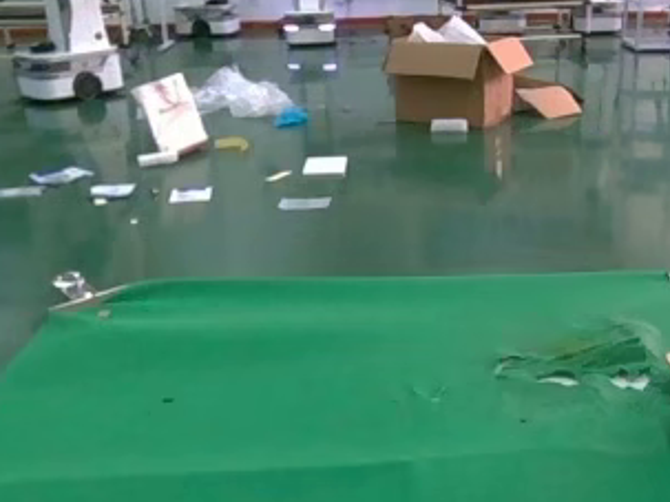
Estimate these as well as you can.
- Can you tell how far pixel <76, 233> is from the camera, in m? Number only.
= 3.167
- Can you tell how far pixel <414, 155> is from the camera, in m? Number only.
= 3.790
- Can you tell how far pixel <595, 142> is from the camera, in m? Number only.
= 3.790
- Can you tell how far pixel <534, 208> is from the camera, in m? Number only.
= 3.131
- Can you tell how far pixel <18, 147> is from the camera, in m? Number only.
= 4.200
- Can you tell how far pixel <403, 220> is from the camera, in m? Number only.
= 3.132
